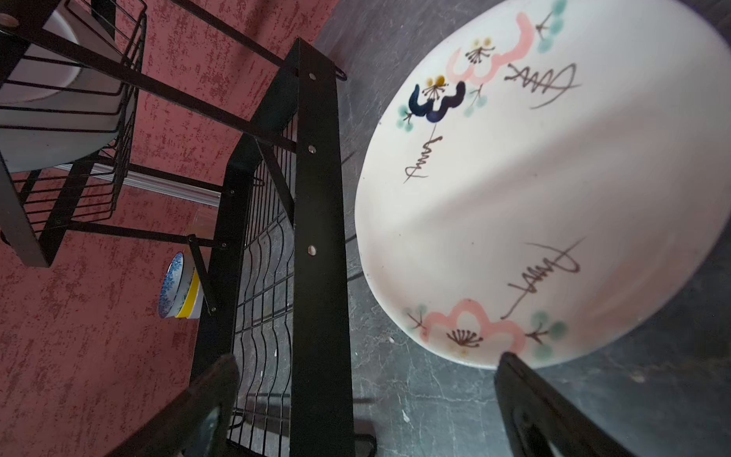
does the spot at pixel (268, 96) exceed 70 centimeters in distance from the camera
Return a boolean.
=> False
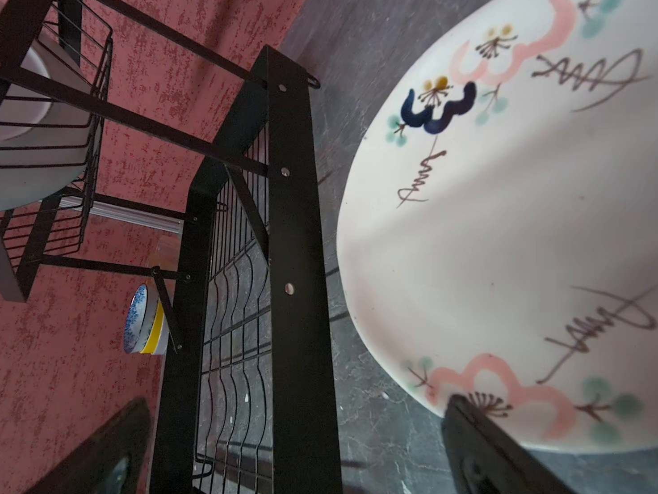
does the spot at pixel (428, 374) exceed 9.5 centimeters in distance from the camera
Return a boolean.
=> True
